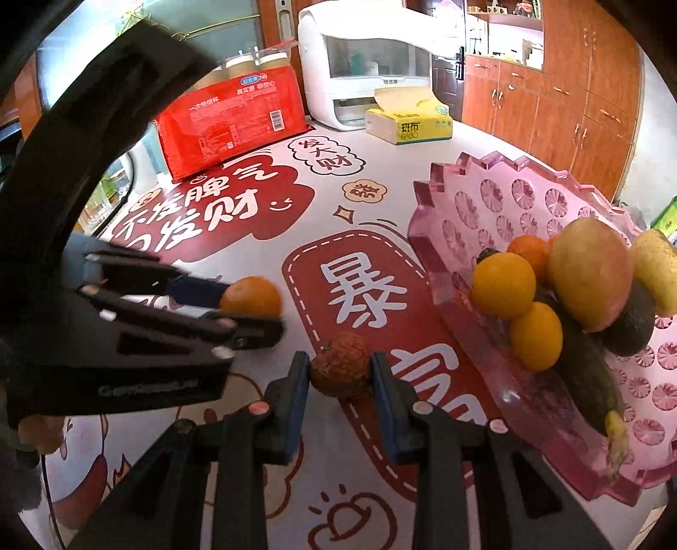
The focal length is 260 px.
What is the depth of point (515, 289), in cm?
10.0
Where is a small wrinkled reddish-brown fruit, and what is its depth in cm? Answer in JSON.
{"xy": [341, 369], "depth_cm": 10.6}
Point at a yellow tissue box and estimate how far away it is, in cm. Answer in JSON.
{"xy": [408, 125], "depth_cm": 34.2}
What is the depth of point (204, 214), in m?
0.275
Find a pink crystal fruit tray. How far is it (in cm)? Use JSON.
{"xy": [457, 199], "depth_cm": 15.6}
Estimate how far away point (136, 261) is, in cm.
11.6
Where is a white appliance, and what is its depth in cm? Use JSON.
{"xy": [368, 72], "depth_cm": 34.4}
